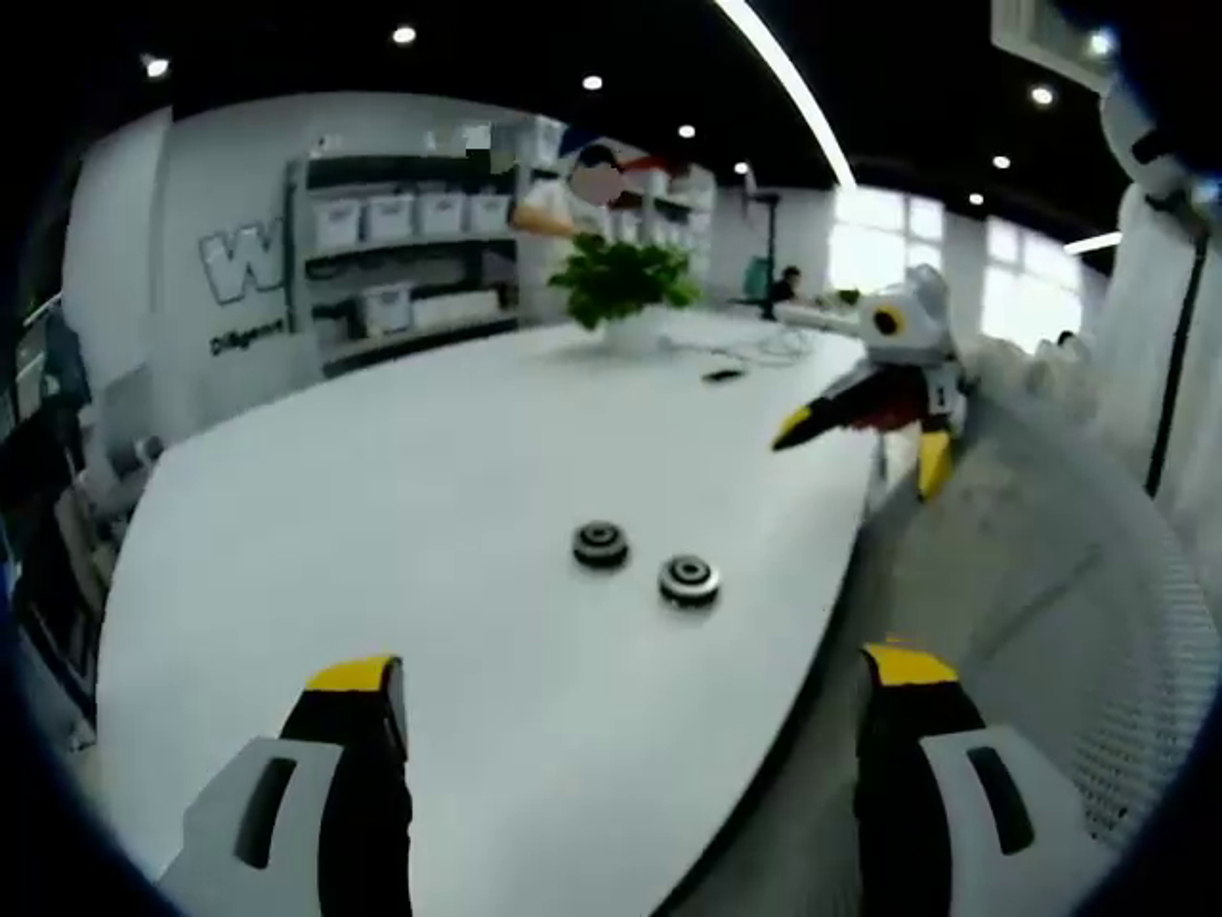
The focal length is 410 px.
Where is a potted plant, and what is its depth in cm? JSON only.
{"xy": [617, 281], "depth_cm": 85.0}
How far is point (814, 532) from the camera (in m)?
0.344
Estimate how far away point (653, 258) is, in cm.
85.7
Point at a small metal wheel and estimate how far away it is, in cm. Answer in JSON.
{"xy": [600, 543], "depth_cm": 30.2}
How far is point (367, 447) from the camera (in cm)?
49.1
